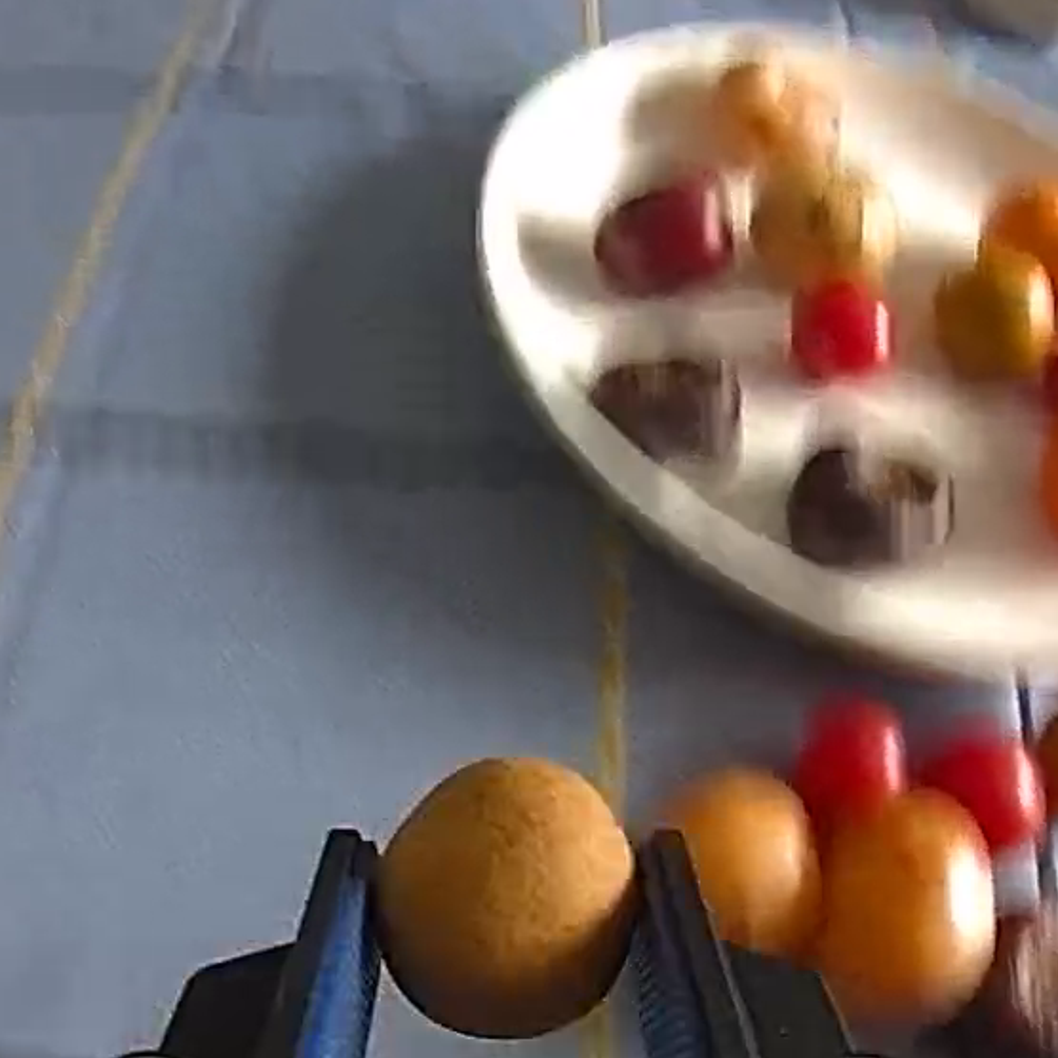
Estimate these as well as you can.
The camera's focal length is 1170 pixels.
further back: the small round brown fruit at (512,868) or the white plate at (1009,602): The white plate.
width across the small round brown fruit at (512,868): 2.4cm.
